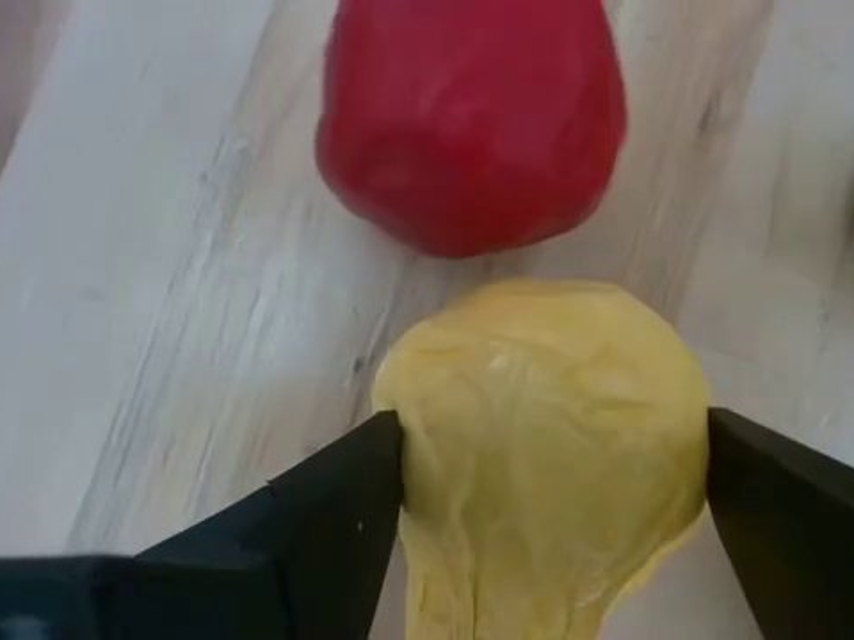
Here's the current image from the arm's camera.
Which side of the red fruit @ (467, 116) are the jaws on in the picture, left or right?
Answer:
right
What displacement of the yellow fruit @ (548, 445), in camera-frame left/right, up/down and forward/back, would make it coincide with the red fruit @ (467, 116)? I need it in millimeters. Positive means right and up and forward.
Answer:
(-14, +55, +4)
